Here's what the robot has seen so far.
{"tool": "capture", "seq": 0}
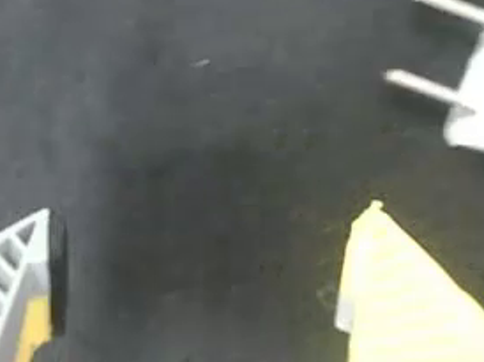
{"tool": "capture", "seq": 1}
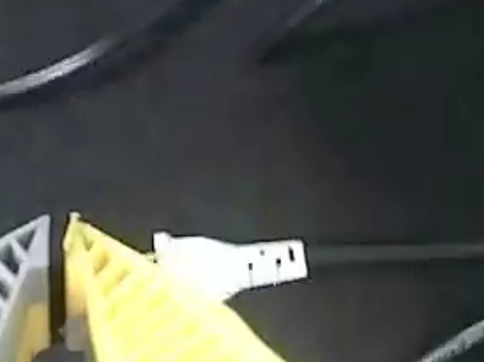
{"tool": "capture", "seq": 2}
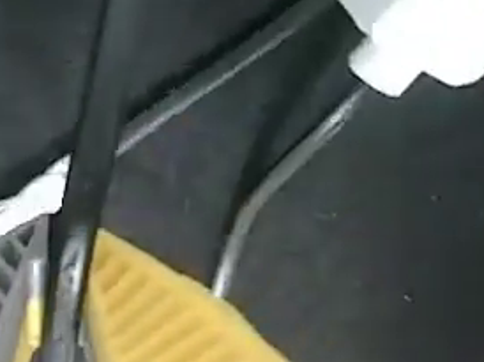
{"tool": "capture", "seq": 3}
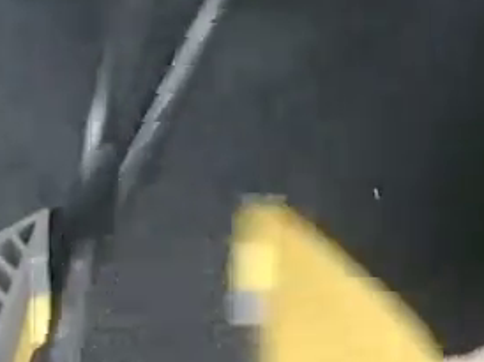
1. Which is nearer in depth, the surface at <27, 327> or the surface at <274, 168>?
the surface at <27, 327>
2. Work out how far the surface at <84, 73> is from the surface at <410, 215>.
about 7.6 centimeters
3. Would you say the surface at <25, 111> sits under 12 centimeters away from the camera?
no
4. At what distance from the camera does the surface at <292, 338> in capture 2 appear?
about 20.9 centimeters
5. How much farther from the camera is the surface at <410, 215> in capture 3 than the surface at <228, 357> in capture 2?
8.3 centimeters
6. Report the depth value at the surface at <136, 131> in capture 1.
about 23.2 centimeters
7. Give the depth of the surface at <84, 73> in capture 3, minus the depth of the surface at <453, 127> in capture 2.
-2.7 centimeters
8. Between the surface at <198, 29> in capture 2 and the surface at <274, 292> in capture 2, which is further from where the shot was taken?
the surface at <274, 292> in capture 2
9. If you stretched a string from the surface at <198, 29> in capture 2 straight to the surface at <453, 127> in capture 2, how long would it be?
about 6.2 centimeters
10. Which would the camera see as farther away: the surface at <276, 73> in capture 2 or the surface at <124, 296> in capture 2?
the surface at <276, 73> in capture 2
